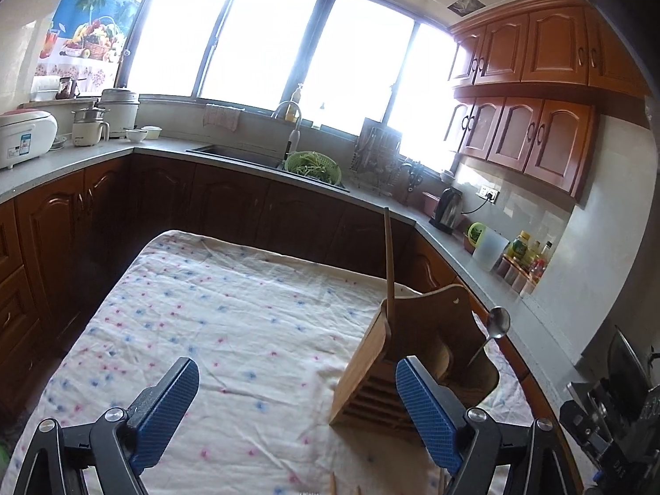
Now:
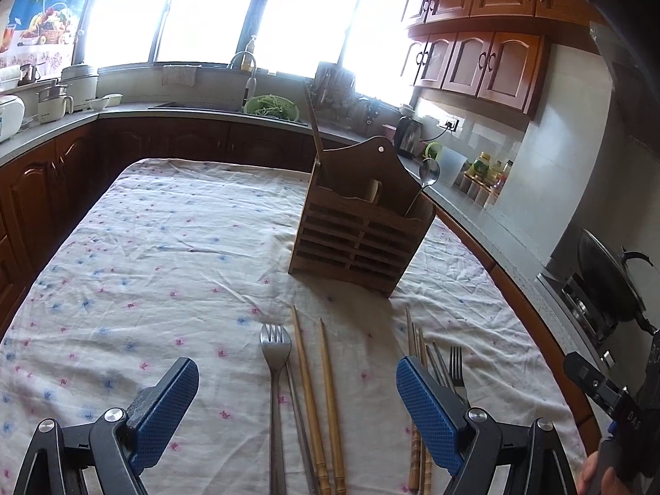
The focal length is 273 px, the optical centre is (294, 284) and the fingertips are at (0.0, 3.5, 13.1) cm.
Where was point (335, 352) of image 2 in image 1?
out of view
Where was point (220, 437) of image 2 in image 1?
out of view
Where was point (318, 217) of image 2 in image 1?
[377, 387]
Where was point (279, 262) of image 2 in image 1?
[321, 410]
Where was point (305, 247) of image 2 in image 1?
[354, 409]
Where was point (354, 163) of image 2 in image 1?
[424, 316]
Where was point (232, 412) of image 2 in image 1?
out of view
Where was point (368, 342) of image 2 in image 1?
out of view
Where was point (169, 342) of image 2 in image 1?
out of view
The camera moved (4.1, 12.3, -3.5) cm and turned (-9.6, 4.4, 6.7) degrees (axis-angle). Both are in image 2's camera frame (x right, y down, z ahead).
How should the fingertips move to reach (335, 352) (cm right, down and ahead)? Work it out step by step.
Same point in image 1: out of view, so can't triangulate
Depth by eye ≈ 26.2 cm
Right of the camera ≈ 4.0 cm
Down from the camera ≈ 6.7 cm
Offset = (right, down, depth) − fingertips = (4.0, 6.7, 26.2) − (0.0, 3.5, 13.1) = (4.0, 3.2, 13.1) cm
Is that point where the fingertips would close? no
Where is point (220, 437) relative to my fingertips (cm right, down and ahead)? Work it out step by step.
Same point in image 1: out of view, so can't triangulate
Depth by eye ≈ 17.1 cm
Right of the camera ≈ -5.4 cm
Down from the camera ≈ 11.1 cm
Offset = (right, down, depth) − fingertips = (-5.4, 11.1, 17.1) − (0.0, 3.5, 13.1) = (-5.4, 7.6, 4.0) cm
Is that point where the fingertips would close? no
